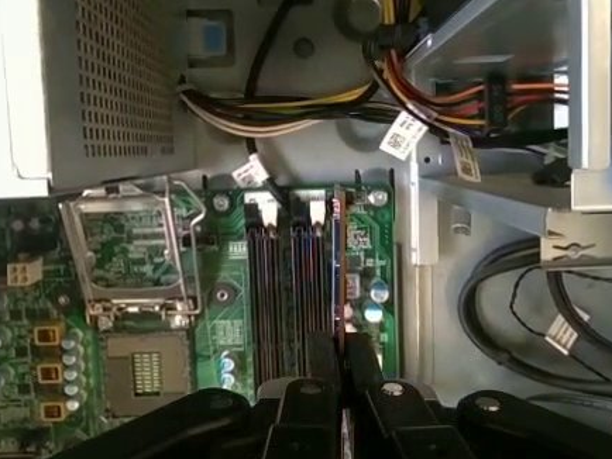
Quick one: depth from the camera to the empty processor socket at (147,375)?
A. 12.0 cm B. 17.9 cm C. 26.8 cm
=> C
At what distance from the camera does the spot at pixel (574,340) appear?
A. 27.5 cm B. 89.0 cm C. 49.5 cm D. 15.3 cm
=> A
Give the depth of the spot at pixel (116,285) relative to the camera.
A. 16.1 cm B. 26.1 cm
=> B
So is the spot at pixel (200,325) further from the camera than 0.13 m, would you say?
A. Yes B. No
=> A
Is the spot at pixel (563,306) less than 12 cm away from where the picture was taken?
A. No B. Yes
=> A
